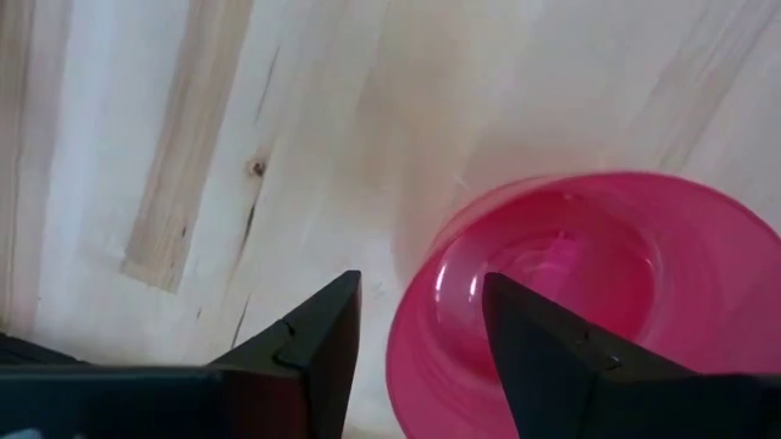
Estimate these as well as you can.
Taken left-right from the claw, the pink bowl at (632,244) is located 82 mm right.
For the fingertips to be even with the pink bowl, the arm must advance 44 mm.
